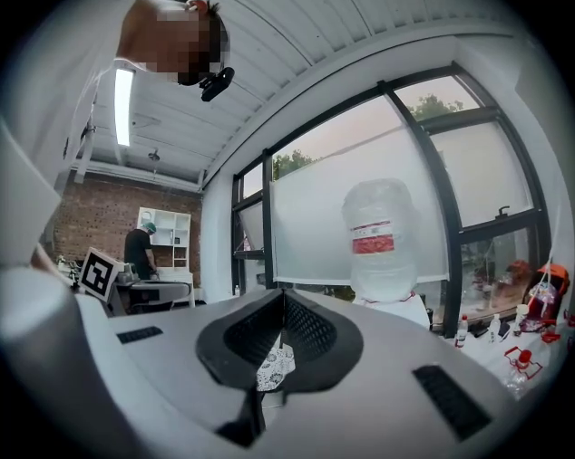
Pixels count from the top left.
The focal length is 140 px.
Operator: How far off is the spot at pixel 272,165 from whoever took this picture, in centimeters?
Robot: 184.9 cm
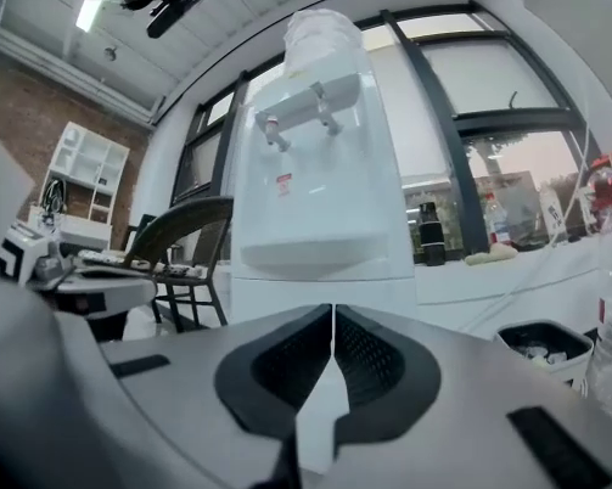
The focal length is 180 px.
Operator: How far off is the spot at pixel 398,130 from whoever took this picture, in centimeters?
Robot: 79.1 cm
